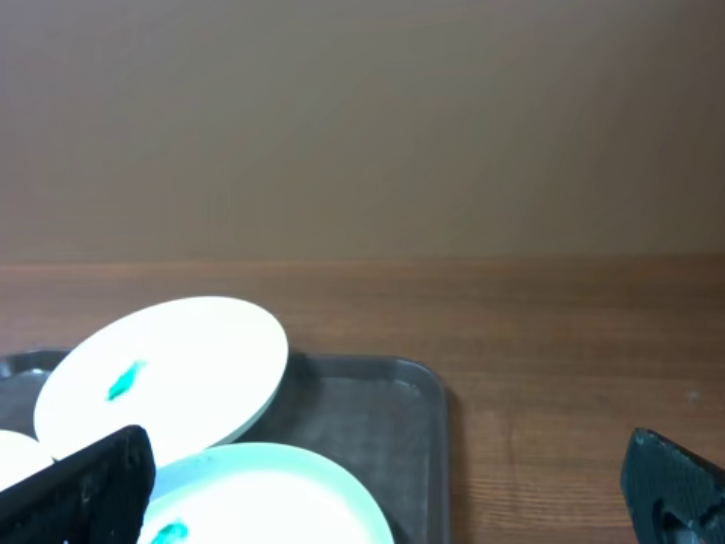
left or right of the gripper, the white plate at (197, 349)? left
how far left or right do the fingers have to go to be in line with the small black tray at (357, 408) left by 1.0in
Along the viewing direction, how far away is the small black tray at (357, 408)? 14.8in
